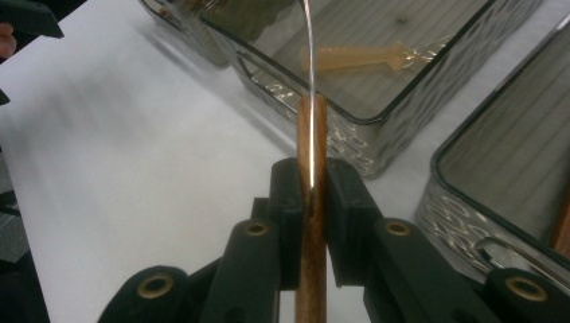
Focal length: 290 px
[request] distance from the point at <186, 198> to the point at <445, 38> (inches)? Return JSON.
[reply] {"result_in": 10}
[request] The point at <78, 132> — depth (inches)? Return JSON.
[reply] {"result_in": 12}
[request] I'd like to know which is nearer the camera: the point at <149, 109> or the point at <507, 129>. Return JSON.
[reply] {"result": "point at <507, 129>"}
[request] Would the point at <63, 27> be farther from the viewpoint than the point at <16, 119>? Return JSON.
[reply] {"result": true}
